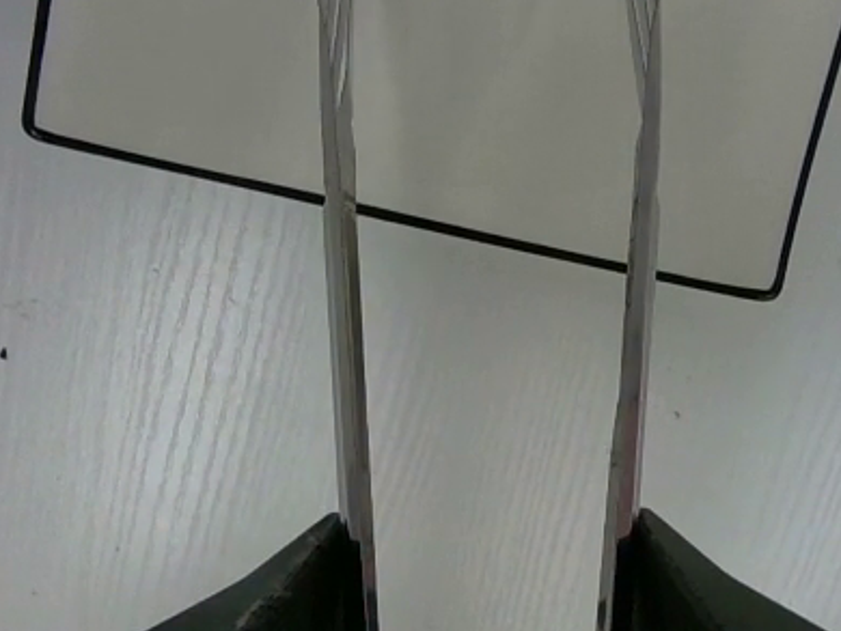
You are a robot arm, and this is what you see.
**Question:** from the fingertips, is the white plate at (479, 97) under 8in away
**Answer:** yep

